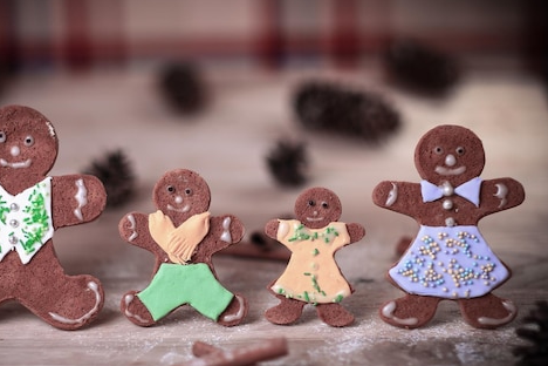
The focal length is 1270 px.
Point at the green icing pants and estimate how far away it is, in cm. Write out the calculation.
Location: (185, 291)
Opposite edges: (141, 291), (232, 293)
Apparent span = √((232 - 141)² + (293 - 291)²) = 91 px
Real span ≈ 5.7 cm
Distance from the camera = focal length · real span / apparent span = 1270 · 5.7 / 91 = 79.5 cm
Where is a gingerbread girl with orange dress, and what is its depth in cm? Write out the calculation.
Location: (313, 259)
Opposite edges: (294, 322), (320, 188)
Apparent span = √((320 - 294)² + (322 - 188)²) = 136 px
Real span ≈ 8.4 cm
Distance from the camera = focal length · real span / apparent span = 1270 · 8.4 / 136 = 78.4 cm
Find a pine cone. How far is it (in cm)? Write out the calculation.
Location: (344, 110)
Opposite edges: (293, 99), (398, 123)
Apparent span = √((398 - 293)² + (123 - 99)²) = 108 px
Real span ≈ 9.5 cm
Distance from the camera = focal length · real span / apparent span = 1270 · 9.5 / 108 = 111.7 cm
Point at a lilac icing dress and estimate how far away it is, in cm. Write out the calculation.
Location: (450, 259)
Opposite edges: (389, 270), (497, 256)
Apparent span = √((497 - 389)² + (270 - 256)²) = 109 px
Real span ≈ 6.6 cm
Distance from the camera = focal length · real span / apparent span = 1270 · 6.6 / 109 = 76.9 cm
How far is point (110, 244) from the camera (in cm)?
94.9
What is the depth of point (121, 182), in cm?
100.1
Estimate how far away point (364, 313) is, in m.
0.799
